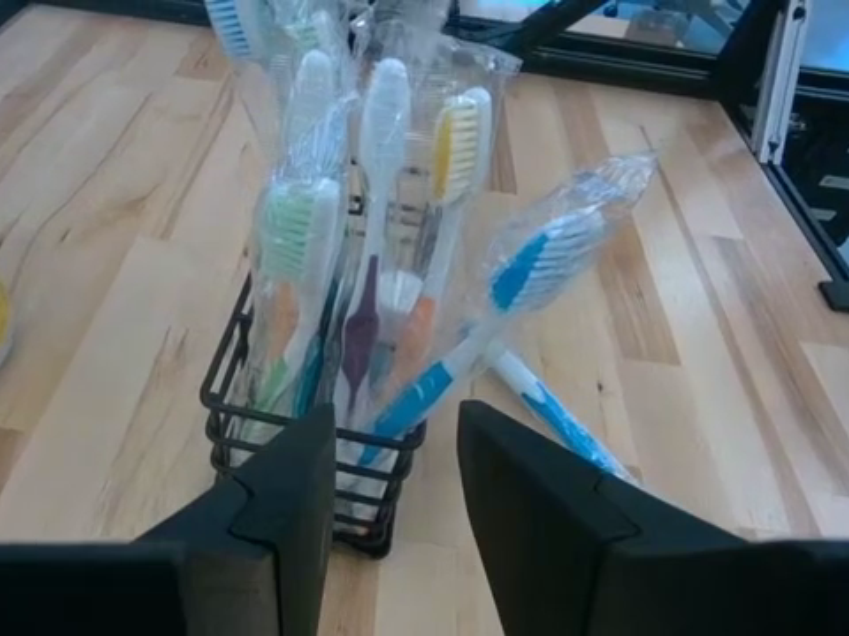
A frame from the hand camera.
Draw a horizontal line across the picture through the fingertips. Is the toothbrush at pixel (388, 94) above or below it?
above
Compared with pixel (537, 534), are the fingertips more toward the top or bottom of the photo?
top
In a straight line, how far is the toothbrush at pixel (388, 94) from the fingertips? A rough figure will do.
9 centimeters
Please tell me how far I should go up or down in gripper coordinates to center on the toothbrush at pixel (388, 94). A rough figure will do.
6 centimeters up
